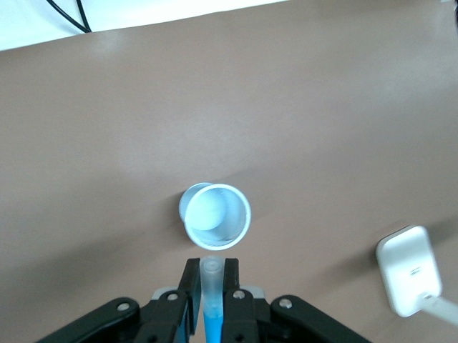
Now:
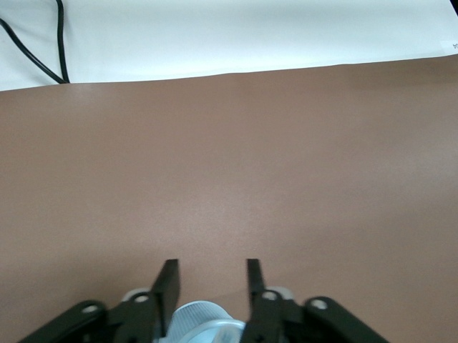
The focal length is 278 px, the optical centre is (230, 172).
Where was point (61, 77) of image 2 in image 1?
[83, 25]
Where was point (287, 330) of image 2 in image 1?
on the gripper
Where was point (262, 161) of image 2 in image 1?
[243, 86]
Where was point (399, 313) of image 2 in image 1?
[337, 189]
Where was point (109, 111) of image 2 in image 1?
[125, 52]
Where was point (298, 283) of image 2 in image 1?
[268, 171]
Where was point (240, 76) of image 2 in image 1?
[224, 14]
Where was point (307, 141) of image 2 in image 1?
[278, 68]
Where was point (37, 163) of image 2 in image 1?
[82, 96]
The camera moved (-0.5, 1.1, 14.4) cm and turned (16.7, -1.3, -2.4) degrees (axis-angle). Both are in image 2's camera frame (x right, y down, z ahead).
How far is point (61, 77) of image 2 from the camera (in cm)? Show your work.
Match in image 1: (83, 25)
Lens distortion: small
With the camera's turn undone = (83, 25) rotated by (-16.7, 1.3, 2.4) degrees = (109, 113)
Shift in x = 109 - 61 = 48 px
Pixels from centre = 109 - 230 = -121 px
Depth = (focal length · move right - pixels from centre · move ahead) / shift = (278 · (-0.5) - (-121) · 14.4) / 48 = (-139 - (-1742.4)) / 48 = 1603.4 / 48 = 33.4 cm
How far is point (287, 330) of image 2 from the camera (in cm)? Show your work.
Match in image 1: it moves with the camera, so can't triangulate
Depth by eye ≈ 10.3 cm
